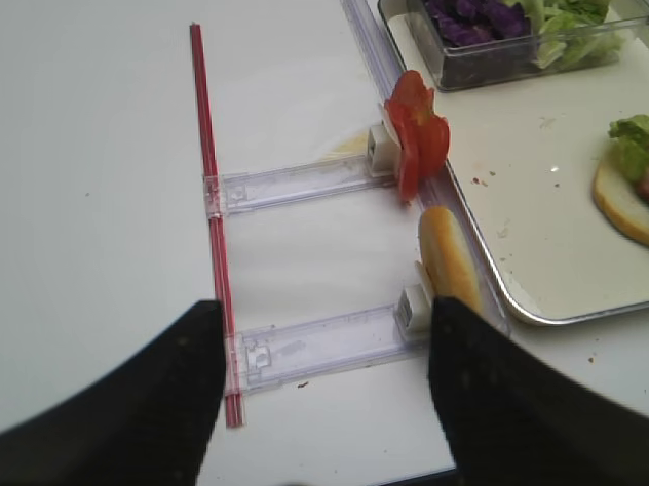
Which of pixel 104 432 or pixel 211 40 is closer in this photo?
pixel 104 432

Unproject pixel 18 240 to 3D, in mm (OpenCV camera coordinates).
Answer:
(-235, -2, 391)

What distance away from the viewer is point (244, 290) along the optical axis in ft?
1.187

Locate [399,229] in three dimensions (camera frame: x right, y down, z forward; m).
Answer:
(0.058, -0.011, 0.383)

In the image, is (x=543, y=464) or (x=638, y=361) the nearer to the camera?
(x=543, y=464)

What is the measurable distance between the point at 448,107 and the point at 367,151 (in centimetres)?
8.9

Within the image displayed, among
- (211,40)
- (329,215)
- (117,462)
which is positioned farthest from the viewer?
(211,40)

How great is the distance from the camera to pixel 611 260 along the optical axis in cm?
36.2

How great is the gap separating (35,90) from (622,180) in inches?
20.38

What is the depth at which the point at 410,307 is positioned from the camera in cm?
30.9

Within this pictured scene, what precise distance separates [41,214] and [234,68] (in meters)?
0.217

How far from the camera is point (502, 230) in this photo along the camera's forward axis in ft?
1.242

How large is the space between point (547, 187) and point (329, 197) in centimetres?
17.2

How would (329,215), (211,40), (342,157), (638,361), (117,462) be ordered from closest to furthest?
(117,462)
(638,361)
(329,215)
(342,157)
(211,40)

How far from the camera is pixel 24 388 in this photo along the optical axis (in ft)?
1.093

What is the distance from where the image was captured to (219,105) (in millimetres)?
458

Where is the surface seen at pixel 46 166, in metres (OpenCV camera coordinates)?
(-0.235, -0.065, 0.428)

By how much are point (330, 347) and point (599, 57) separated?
0.364m

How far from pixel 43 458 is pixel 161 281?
0.321 m

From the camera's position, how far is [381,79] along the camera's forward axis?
1.533 feet

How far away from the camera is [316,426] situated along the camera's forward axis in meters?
0.315

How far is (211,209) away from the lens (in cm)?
39.8

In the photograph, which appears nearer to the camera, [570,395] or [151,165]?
[570,395]
